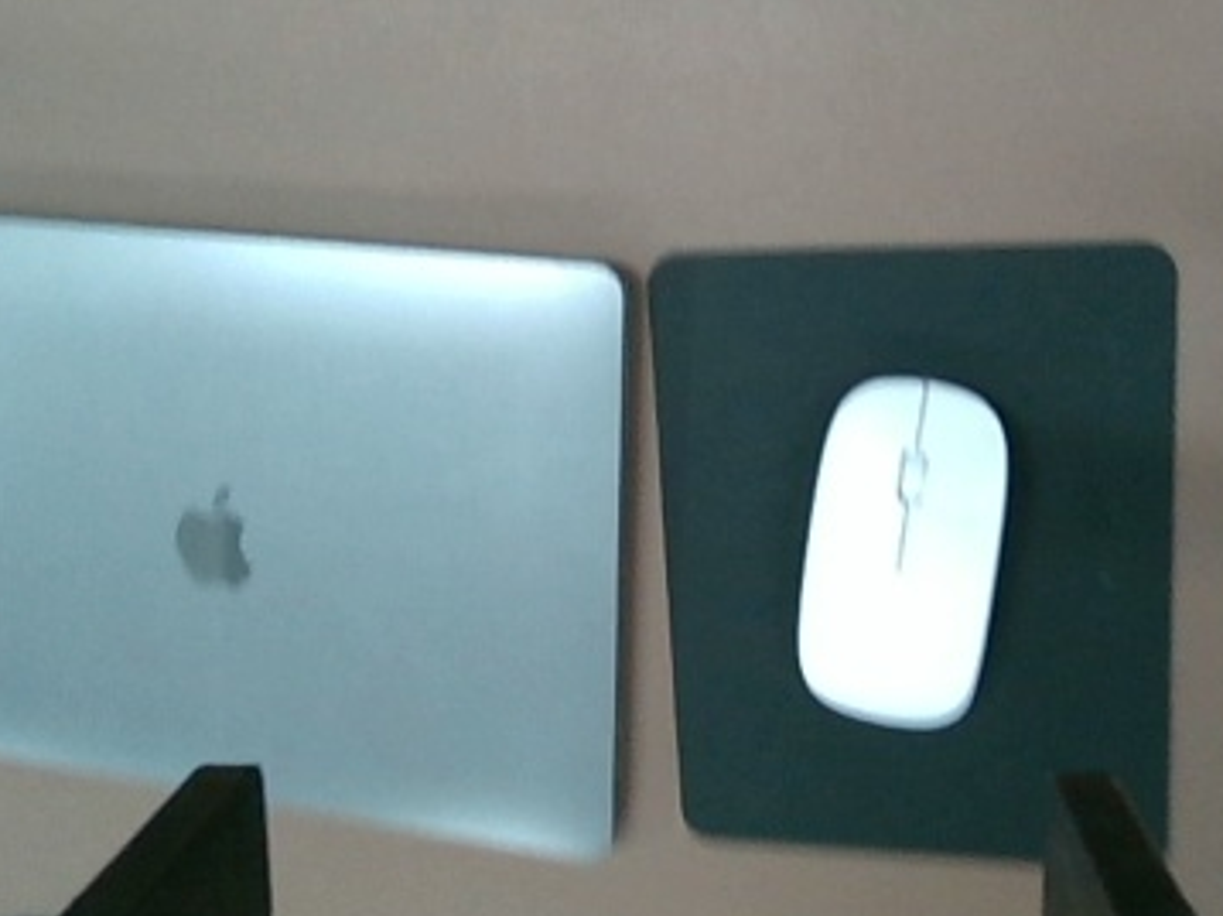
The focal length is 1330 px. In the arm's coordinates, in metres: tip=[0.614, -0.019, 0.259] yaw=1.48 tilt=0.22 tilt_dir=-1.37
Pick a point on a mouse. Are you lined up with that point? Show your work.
Mouse: at (913, 459)
Where the gripper would land: (879, 418)
Gap right in the image ≈ 0.011 m
Gap up in the image ≈ -0.012 m
Image right, in the arm's axes = (cos(yaw), sin(yaw)) = (cos(1.48), sin(1.48)) = (0.091, 0.996)
Image up, in the arm's axes = (-sin(yaw), cos(yaw)) = (-0.996, 0.091)
Move = gap right * image right + gap up * image up = 0.011 * (0.091, 0.996) + (-0.012) * (-0.996, 0.091) = (0.013, 0.010) m
Target = tip + move = (0.614, -0.019) + (0.013, 0.010) = (0.627, -0.009) m
Length of the move = sqrt(0.013^2 + 0.010^2) = 0.016 m
Lined up (within 0.02 m)? 0.016 < 0.02, so yes
